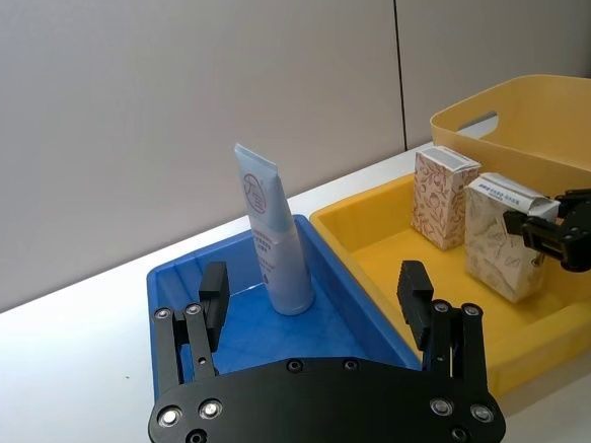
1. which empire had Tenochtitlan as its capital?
Tenochtitlan was the capital of the Aztec Empire.
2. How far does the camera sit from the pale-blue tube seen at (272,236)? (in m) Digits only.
0.333
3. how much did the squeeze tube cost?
Can't tell its price from the photo.
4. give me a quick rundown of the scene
A black two-finger gripper is facing a blue bin with a pale squeeze tube standing in it. Next to it is a yellow bin with two patterned cartons, and another black gripper reaches in from the right at one of them. The bins sit on a white surface against a plain light wall.
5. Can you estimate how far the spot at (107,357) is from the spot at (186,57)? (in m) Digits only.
0.345
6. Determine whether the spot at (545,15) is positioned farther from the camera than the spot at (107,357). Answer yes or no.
yes
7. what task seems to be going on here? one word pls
Sorting
